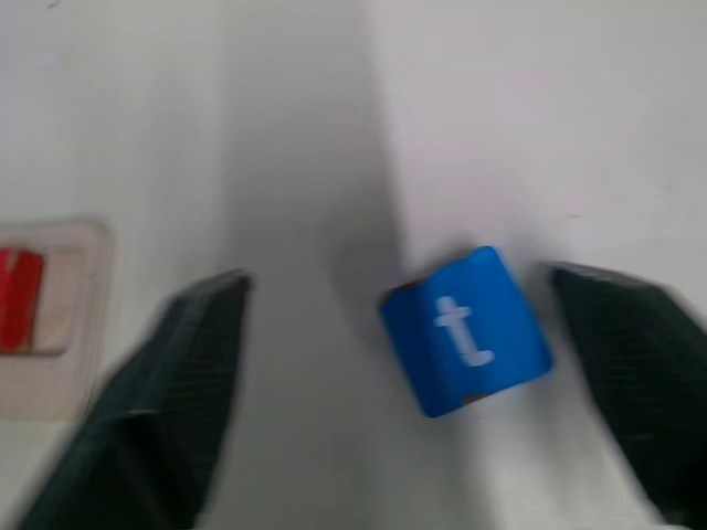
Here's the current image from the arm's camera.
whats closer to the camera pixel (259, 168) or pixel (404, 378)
Pixel (404, 378)
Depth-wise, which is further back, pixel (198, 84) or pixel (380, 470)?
Pixel (198, 84)
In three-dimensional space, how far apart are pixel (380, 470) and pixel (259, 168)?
87mm
